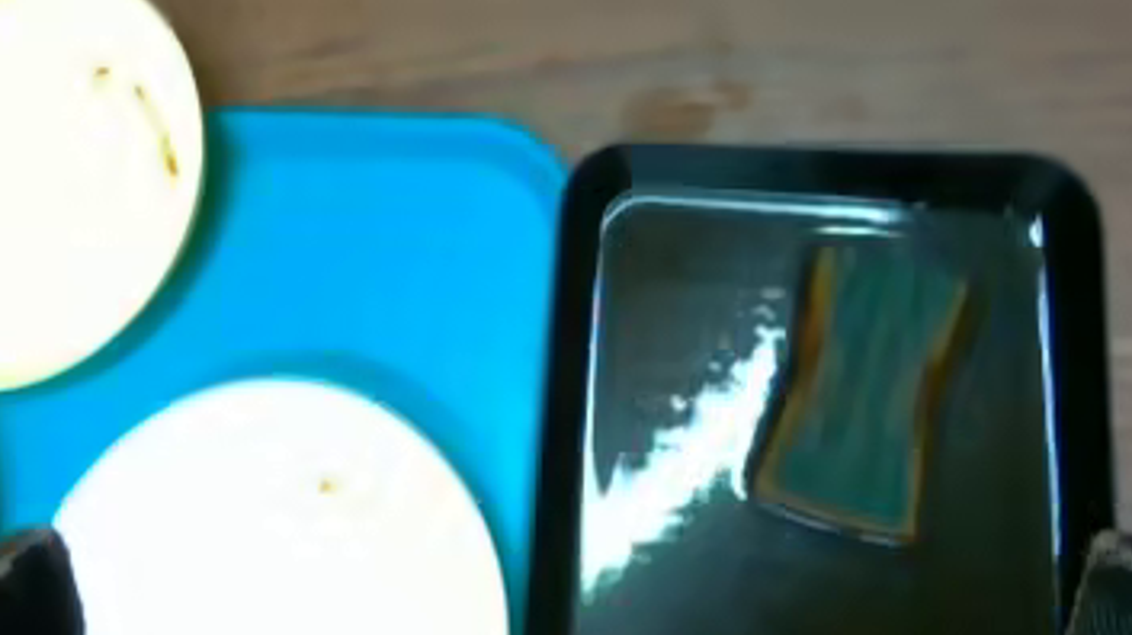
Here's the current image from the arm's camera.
Q1. Let me know the length of the sponge. Roughly is fine.
A1. around 4 in

Q2. Width across the sponge, please. Roughly is fine.
A2. around 2 in

